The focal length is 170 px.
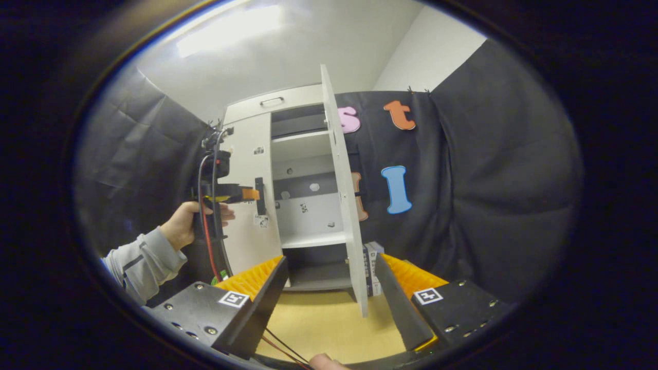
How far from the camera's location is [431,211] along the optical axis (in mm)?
862

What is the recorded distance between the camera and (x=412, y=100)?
3.169 ft

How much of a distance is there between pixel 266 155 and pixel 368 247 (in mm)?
581

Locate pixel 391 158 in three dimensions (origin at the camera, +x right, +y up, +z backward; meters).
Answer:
(0.367, 0.209, -0.914)

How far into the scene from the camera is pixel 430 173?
2.858 ft

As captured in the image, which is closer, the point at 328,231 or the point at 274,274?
the point at 274,274

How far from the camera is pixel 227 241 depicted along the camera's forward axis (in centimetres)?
52.7

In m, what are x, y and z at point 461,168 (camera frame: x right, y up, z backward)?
(0.804, 0.140, -0.764)

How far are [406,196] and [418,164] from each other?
23.8 cm

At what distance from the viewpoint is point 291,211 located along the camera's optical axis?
0.842 metres

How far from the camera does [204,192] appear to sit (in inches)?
9.56

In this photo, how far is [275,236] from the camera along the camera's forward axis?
1.740 ft

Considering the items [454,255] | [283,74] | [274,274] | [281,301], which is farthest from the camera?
[283,74]

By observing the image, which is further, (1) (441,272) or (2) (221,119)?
(1) (441,272)

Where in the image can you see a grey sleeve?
[139, 261]

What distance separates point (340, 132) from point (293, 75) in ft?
7.057

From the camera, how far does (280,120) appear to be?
0.691m

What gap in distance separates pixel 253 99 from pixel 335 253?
3.243 ft
